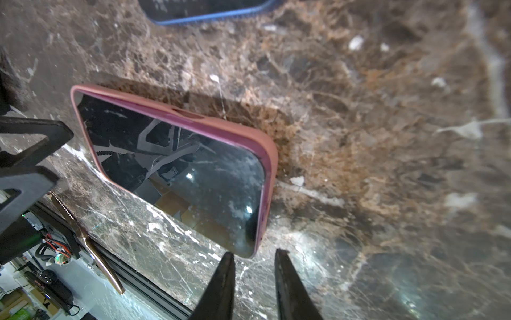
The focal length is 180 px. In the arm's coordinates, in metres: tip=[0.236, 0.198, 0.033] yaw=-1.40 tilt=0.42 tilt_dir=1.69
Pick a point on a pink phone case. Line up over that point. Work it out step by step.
Pink phone case: pixel (240, 136)
Spot straight below the gripper: (260, 246)
Gap right in the picture ~ -0.011 m
Gap up in the picture ~ 0.059 m
Picture right, in the arm's axes = (cos(yaw), sin(yaw)) = (cos(-1.40), sin(-1.40)) = (0.170, -0.985)
Picture up, in the arm's axes = (-sin(yaw), cos(yaw)) = (0.985, 0.170)
Move = gap right * picture right + gap up * picture up = -0.011 * (0.170, -0.985) + 0.059 * (0.985, 0.170) = (0.056, 0.021) m
Target = tip + move = (0.236, 0.198) + (0.056, 0.021) = (0.292, 0.219) m
Distance to move = sqrt(0.056**2 + 0.021**2) = 0.060 m
Lined up before the move (within 0.02 m)? 0.060 >= 0.02, so no
